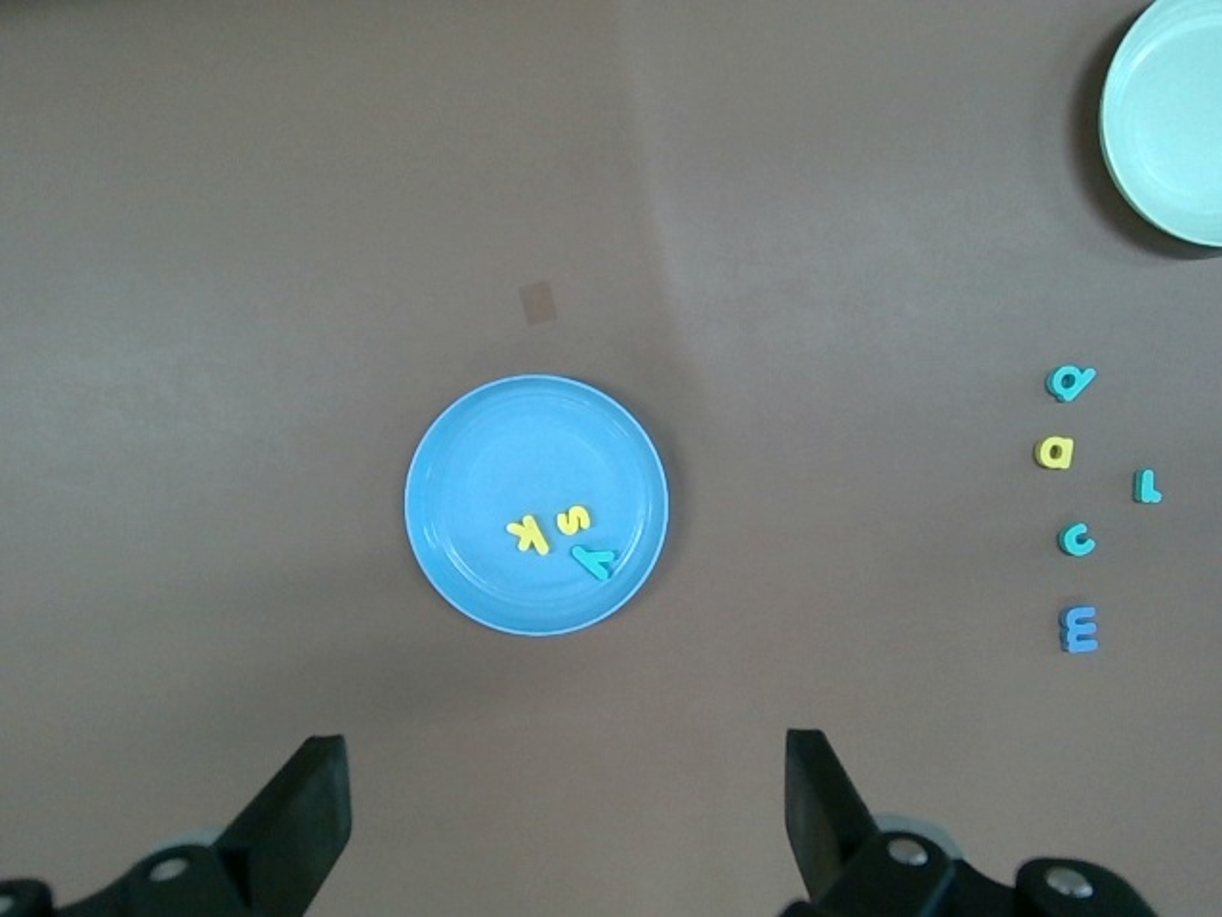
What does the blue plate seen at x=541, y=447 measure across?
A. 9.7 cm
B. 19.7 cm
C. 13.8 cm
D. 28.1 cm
B.
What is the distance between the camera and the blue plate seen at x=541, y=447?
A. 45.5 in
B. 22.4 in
B.
